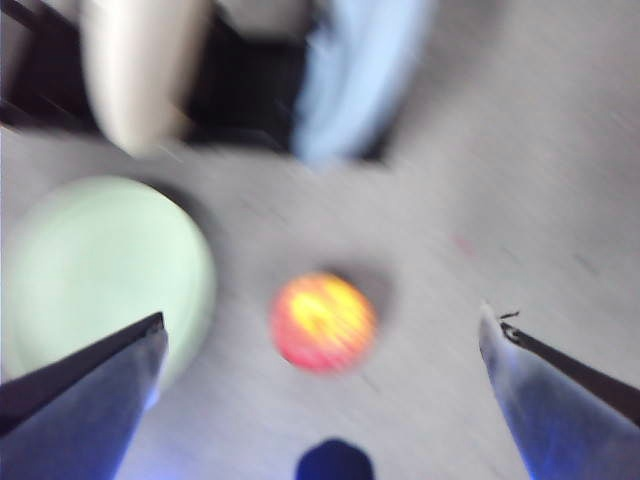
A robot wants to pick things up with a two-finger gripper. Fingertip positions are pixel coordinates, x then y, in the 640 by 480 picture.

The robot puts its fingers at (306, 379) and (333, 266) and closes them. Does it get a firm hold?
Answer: Yes

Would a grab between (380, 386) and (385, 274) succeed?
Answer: No

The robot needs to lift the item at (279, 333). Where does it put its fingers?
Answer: [[325, 384], [331, 265]]

